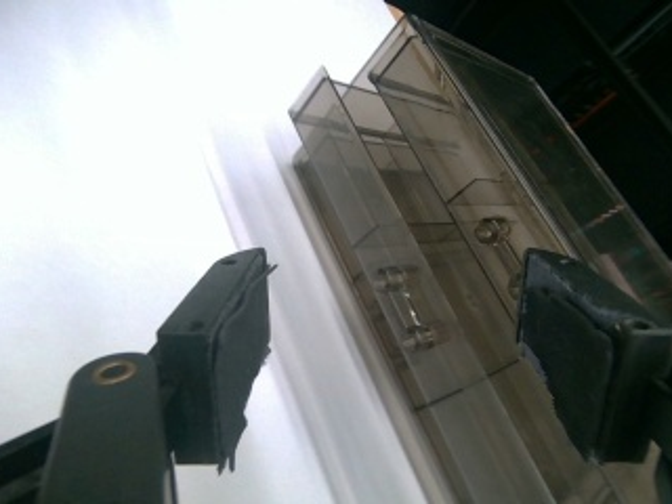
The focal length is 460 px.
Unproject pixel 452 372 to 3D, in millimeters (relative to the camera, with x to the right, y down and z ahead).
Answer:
(42, 44, 164)

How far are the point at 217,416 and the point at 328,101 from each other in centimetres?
17.9

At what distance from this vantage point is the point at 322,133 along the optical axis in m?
0.22

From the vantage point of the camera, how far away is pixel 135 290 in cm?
17.2

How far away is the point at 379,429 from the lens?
0.20 m

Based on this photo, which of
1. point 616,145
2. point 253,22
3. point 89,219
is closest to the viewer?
point 89,219

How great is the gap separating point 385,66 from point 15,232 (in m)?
0.17

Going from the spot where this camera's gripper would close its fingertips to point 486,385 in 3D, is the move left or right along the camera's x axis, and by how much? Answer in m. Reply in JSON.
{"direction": "right", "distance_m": 0.037}

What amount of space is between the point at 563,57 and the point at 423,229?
1.82m

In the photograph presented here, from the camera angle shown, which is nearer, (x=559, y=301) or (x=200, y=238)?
(x=559, y=301)

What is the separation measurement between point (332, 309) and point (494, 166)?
100 millimetres

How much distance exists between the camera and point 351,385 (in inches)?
8.05

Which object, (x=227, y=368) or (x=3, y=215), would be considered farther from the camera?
(x=3, y=215)

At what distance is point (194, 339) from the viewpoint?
0.218 feet

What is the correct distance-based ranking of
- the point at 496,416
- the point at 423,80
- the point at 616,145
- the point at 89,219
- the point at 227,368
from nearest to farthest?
the point at 227,368
the point at 496,416
the point at 89,219
the point at 423,80
the point at 616,145

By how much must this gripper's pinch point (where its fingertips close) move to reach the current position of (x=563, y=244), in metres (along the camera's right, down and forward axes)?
(0.069, -0.009, 0.050)

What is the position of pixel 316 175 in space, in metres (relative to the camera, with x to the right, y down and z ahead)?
(-0.011, -0.042, 0.254)

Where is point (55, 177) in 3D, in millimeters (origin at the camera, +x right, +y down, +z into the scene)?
(-107, -29, 179)

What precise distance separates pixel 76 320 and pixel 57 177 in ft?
0.20

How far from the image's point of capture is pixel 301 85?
32.3 centimetres

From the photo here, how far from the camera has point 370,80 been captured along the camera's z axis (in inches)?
8.72

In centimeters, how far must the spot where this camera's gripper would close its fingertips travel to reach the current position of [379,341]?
12.0

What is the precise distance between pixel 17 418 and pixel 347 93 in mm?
187

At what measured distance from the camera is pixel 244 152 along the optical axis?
0.820 feet

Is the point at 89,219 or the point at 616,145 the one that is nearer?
the point at 89,219

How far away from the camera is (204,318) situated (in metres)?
0.07

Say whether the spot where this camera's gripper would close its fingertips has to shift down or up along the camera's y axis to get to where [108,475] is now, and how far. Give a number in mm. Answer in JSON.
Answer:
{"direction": "down", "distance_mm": 17}
